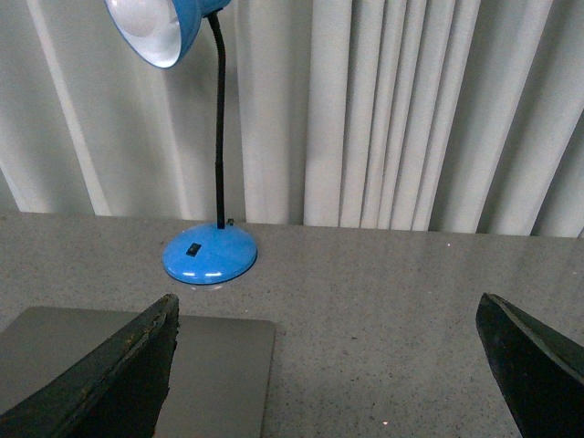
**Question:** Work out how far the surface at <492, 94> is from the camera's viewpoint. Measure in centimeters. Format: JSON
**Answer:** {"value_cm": 50.8}

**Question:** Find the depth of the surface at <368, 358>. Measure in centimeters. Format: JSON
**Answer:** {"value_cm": 39.7}

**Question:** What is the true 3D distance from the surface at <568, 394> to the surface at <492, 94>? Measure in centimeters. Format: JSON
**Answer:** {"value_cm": 53.7}

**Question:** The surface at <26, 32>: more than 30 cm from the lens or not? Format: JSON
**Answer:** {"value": true}

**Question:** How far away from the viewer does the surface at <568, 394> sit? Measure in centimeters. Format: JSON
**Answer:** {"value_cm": 7.2}

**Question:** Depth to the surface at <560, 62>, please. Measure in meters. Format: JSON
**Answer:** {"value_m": 0.490}

